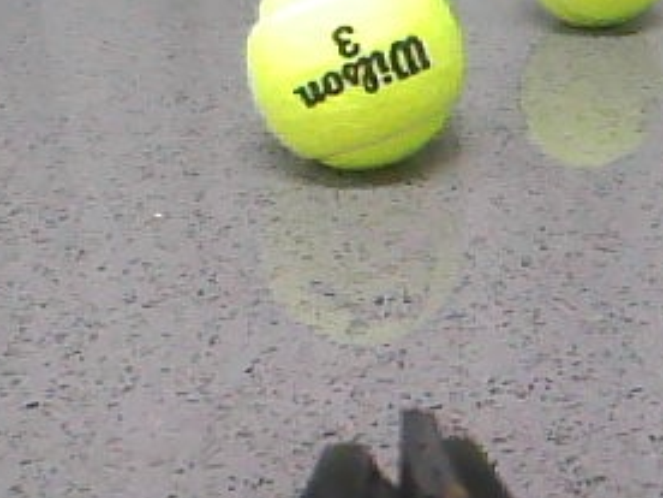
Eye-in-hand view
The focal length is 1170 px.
Q1. how far between the point at <315, 309> and the point at <42, 186>
Give it in cm.
A1. approx. 13 cm

Q2. distance from camera to the point at <315, 309>? Give it in cm.
A2. approx. 31 cm

Q3. How far is the point at <299, 217> from me, looking through this camera? Give it in cm.
A3. approx. 36 cm

Q4. Taking the point at <315, 83> as the reference, how far behind it is the point at <183, 78> in depth? Give it in cm.
A4. approx. 13 cm

Q5. In terms of depth, which comes first from the camera: the point at <395, 169> or the point at <13, 354>?
A5. the point at <13, 354>

Q6. Where along the depth axis is the point at <42, 186>, counting from the camera? Give it in cm.
A6. approx. 40 cm

